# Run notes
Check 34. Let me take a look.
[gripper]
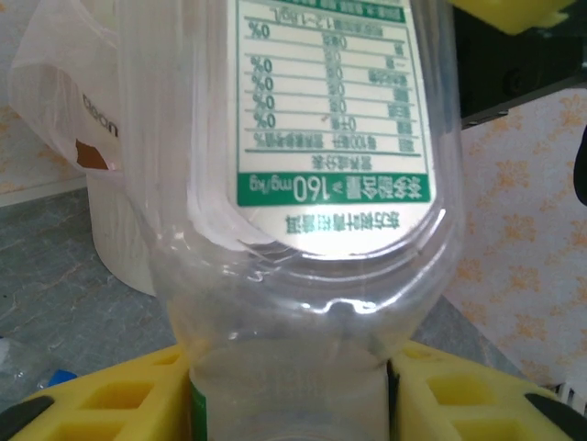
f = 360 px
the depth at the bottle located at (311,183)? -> 0.057m
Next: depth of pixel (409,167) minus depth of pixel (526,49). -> -0.020m
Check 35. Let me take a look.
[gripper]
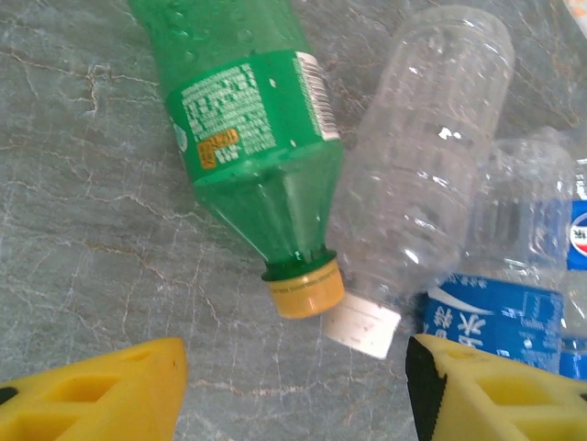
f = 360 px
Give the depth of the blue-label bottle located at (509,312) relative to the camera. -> 0.167m
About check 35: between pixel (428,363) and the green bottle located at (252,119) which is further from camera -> the green bottle located at (252,119)
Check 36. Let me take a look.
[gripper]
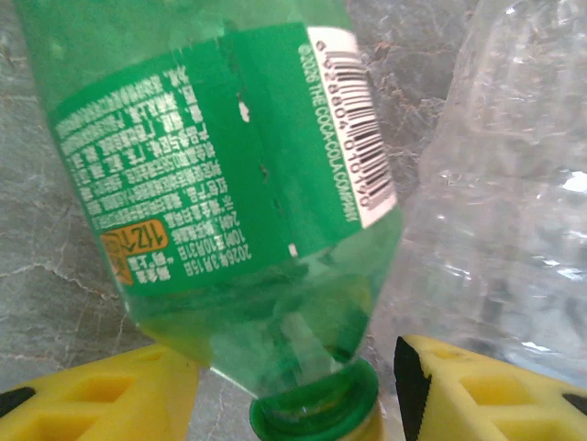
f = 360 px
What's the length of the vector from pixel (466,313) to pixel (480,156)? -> 0.067m
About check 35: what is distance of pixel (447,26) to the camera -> 0.161m
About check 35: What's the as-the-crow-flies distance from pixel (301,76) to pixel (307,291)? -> 0.076m
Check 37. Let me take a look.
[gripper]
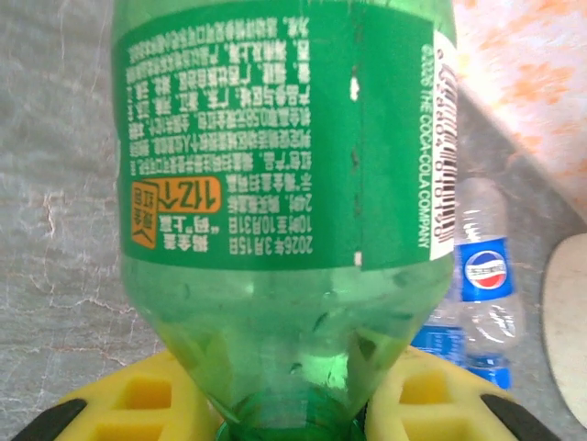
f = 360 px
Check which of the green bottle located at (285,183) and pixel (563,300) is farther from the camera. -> pixel (563,300)
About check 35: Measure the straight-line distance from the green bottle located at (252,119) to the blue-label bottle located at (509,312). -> 0.146m
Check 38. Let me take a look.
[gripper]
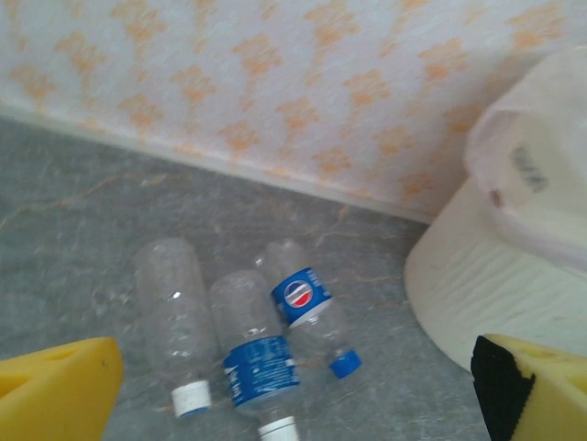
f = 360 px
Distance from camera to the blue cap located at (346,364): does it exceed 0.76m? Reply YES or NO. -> NO
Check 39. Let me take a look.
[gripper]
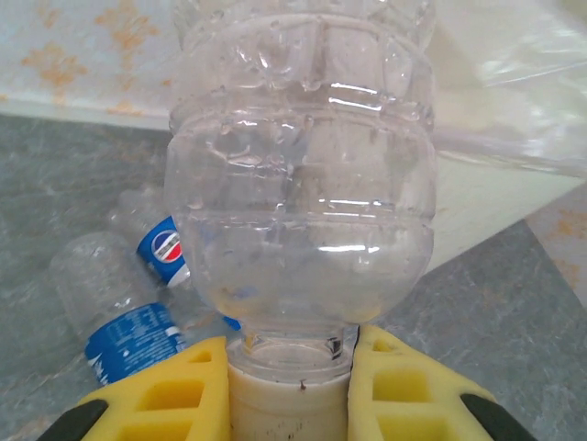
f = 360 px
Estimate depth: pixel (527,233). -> 0.631m
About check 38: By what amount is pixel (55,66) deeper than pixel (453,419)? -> 0.070m
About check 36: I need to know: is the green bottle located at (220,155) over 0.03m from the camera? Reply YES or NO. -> YES
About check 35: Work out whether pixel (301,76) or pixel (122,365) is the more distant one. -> pixel (301,76)
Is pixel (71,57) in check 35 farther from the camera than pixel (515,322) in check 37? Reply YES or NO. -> NO
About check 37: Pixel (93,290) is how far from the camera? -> 0.181m
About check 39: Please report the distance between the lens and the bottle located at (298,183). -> 0.068m
